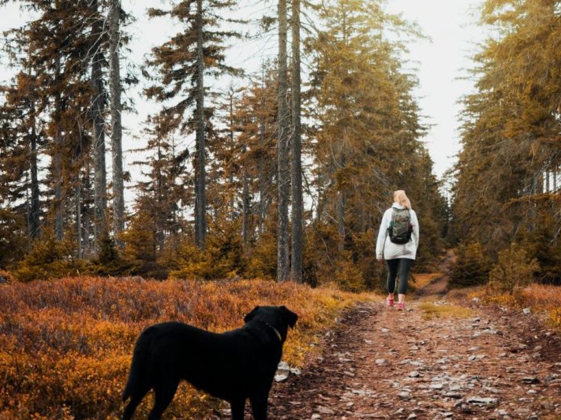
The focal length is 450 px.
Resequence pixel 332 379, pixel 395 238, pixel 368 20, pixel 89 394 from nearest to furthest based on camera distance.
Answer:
pixel 89 394, pixel 332 379, pixel 395 238, pixel 368 20

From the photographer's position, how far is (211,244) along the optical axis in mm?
15083

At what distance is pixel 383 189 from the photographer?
22.8 metres

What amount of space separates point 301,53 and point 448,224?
167 ft

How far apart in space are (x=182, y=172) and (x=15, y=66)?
911cm

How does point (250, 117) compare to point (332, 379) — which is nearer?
point (332, 379)

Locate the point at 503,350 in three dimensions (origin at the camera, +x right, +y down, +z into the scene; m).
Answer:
(3.66, 2.31, 7.63)

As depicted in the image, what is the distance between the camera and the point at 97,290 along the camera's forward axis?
9.63 meters

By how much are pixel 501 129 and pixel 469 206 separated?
6.41 m

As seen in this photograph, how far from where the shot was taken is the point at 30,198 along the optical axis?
34219 millimetres

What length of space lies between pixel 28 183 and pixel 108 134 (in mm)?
18148

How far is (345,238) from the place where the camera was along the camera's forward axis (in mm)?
25641

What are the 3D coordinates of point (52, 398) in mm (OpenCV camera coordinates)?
(-2312, 1912, 4460)

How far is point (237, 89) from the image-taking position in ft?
107

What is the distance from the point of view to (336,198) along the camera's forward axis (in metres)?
19.3

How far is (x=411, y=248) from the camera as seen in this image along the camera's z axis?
10.7m

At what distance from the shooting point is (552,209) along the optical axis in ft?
61.3

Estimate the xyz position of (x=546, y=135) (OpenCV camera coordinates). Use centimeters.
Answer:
(806, -228, 1418)

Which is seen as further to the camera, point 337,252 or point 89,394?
point 337,252

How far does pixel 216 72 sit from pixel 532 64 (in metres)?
14.4

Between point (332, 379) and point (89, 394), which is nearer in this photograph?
point (89, 394)

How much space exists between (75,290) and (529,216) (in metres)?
19.3

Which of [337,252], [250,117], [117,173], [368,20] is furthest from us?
[250,117]
